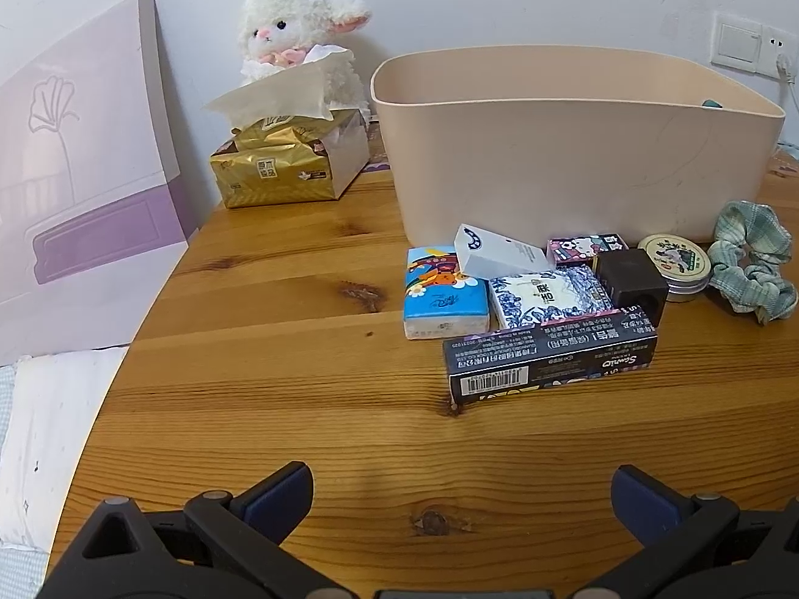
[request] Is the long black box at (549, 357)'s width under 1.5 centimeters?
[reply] No
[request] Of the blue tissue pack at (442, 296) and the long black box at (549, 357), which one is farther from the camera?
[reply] the blue tissue pack
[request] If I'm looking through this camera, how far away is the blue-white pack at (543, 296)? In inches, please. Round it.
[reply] It's roughly 10 inches from the lens.
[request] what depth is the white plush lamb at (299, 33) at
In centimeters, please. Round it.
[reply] Looks like 38 centimeters.
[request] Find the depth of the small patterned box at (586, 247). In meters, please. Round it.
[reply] Close to 0.28 meters.
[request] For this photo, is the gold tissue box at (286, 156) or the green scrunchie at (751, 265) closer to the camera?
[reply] Pretty sure it's the green scrunchie.
